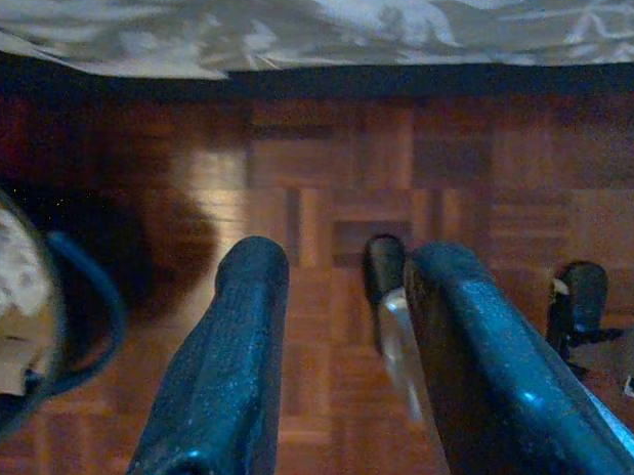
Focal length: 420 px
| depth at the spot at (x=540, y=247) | 0.658 meters |
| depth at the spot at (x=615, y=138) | 0.644 meters |
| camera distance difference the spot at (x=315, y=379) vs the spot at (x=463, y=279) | 0.598 meters |
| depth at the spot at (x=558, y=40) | 0.424 meters |
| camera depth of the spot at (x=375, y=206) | 0.661 meters |
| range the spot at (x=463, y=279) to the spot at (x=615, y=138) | 0.736 meters |
